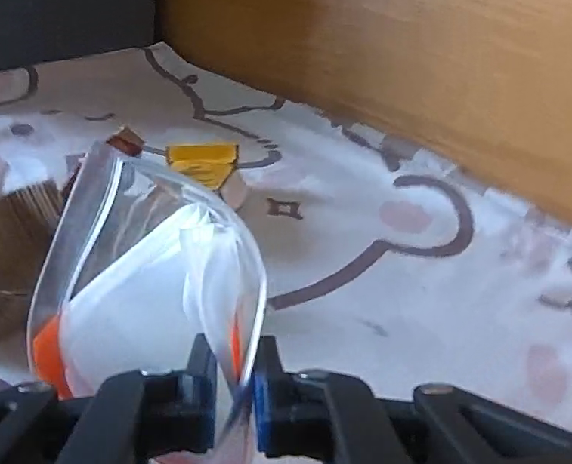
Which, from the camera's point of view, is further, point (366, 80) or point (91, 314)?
point (366, 80)

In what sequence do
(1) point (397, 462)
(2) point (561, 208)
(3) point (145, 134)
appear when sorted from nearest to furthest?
(1) point (397, 462)
(2) point (561, 208)
(3) point (145, 134)

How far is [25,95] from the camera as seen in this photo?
57.9 centimetres

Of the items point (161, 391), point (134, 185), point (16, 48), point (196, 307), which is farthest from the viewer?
point (16, 48)

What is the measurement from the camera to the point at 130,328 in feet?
0.428

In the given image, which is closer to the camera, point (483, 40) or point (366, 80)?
point (483, 40)

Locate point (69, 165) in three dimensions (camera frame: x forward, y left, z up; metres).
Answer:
(0.436, 0.177, 0.054)

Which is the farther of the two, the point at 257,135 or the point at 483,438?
the point at 257,135

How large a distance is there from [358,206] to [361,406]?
343 mm

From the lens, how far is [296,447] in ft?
0.304

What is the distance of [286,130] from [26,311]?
33.7 centimetres

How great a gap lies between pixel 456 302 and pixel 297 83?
0.335 metres

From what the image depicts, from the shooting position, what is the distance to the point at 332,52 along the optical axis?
21.02 inches

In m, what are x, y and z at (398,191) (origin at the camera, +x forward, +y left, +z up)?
(0.441, -0.090, 0.032)

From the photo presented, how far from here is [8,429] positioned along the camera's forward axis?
6.9cm

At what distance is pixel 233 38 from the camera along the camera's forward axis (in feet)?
2.078

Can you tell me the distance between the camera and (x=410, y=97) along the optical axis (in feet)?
1.590

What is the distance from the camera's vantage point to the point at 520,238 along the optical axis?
0.392 m

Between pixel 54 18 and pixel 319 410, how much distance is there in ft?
2.166

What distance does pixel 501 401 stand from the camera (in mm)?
258

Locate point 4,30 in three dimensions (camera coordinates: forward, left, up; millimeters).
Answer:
(574, 329, 237)

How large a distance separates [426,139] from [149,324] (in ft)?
1.315
